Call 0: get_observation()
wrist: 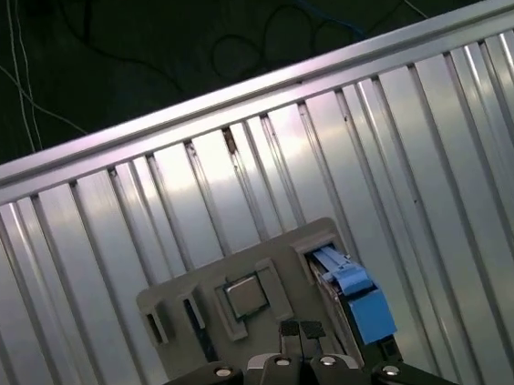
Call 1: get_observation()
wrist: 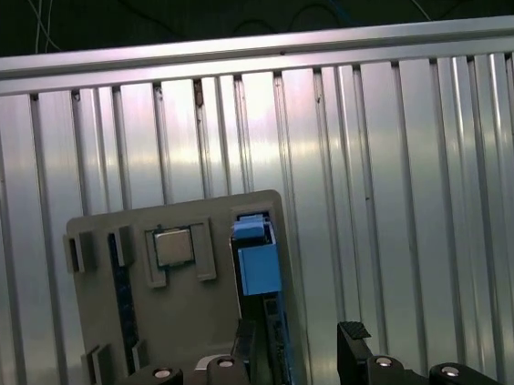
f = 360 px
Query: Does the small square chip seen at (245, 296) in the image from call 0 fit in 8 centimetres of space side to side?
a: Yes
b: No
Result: a: Yes
